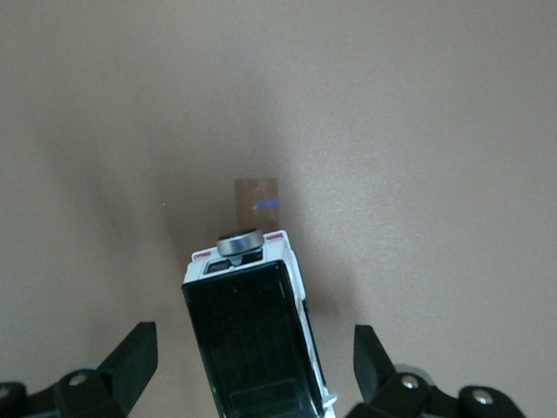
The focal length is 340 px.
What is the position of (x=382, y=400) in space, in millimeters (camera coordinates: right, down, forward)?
(29, 54, 96)

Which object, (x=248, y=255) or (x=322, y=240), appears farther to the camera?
(x=322, y=240)

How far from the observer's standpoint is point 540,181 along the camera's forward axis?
184 millimetres

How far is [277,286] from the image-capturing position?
13.1 cm

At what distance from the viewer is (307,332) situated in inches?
5.95

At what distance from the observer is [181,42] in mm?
175

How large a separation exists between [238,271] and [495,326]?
155 mm

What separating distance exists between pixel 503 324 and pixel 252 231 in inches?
6.07

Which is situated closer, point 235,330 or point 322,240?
point 235,330

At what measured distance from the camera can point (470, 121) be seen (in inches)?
7.11

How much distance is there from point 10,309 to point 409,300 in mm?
219

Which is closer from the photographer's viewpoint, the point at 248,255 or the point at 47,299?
the point at 248,255

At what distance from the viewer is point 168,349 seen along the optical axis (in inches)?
7.29

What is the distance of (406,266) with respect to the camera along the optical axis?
0.185 m

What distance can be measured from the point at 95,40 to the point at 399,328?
22.5 cm

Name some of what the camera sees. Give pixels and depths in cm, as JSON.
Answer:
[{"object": "white jeep toy", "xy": [257, 335], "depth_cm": 13.3}]

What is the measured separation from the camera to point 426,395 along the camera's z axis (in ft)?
0.324

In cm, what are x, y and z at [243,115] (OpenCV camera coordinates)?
(-2.0, -5.0, 17.8)
